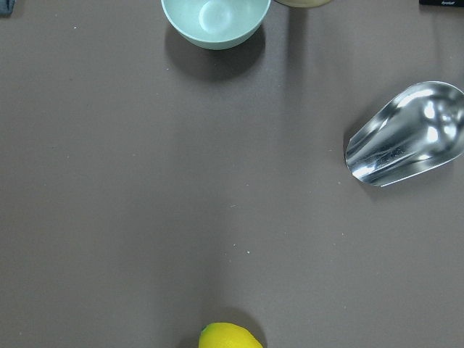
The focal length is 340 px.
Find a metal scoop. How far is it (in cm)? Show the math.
Position in the image: (415, 135)
Edge pixels: (393, 98), (421, 172)
Apparent size = sqrt((421 - 393)**2 + (172 - 98)**2) = 79 px
Real size ~ 9.3 cm
Distance = focal length * real size / apparent size = 340 * 9.3 / 79 = 40.0 cm
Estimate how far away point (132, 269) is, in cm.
41.6
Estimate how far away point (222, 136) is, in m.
0.435
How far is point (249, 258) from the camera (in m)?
0.414
